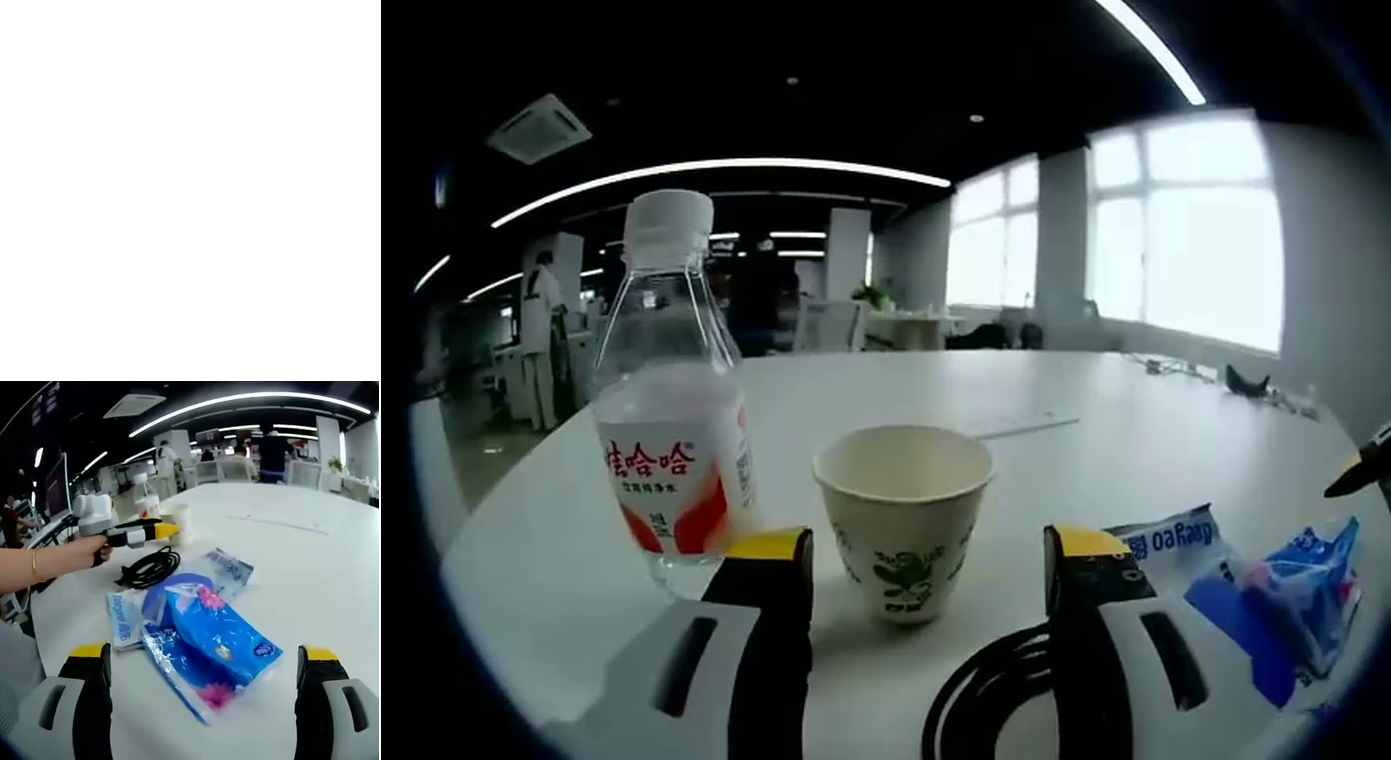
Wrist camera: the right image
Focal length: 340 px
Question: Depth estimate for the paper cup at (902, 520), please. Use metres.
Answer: The paper cup at (902, 520) sits about 0.105 metres away.

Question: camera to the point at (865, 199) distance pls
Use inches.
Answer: I'd estimate 191.7 inches.

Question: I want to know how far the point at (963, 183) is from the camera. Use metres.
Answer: The camera is 3.993 metres from the point at (963, 183).

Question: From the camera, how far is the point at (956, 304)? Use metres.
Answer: About 4.202 metres from the camera.

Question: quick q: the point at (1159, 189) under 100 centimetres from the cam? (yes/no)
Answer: No.

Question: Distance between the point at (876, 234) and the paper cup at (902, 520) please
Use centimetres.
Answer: Straight line: 653.4 centimetres.

